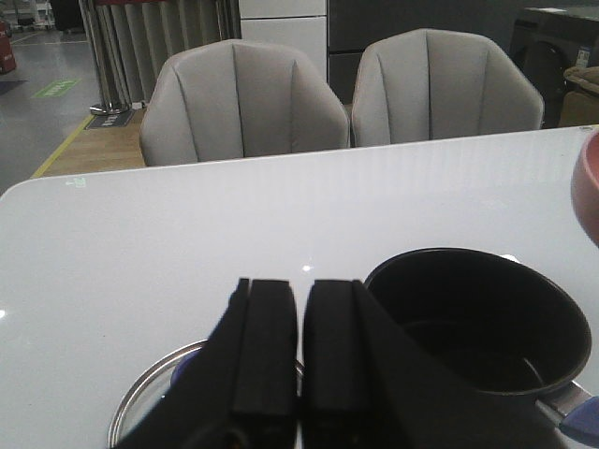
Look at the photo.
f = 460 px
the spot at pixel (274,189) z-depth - 0.779 m
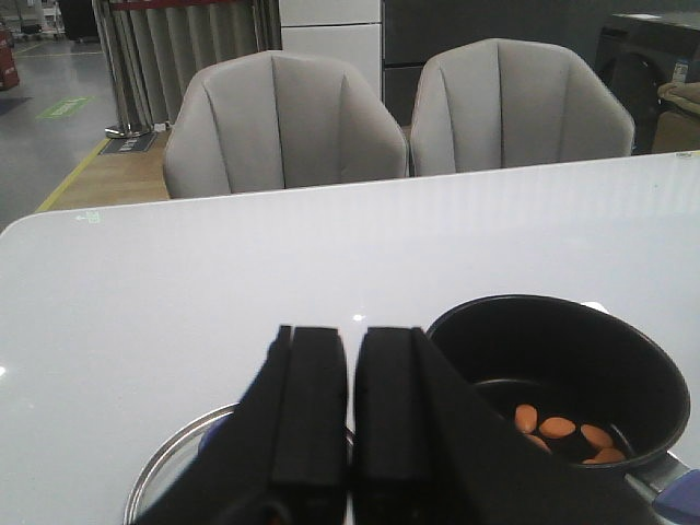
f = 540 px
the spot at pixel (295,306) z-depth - 0.601 m
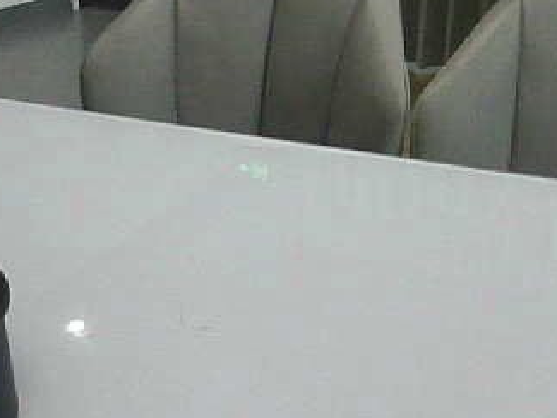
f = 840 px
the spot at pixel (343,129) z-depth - 1.160 m
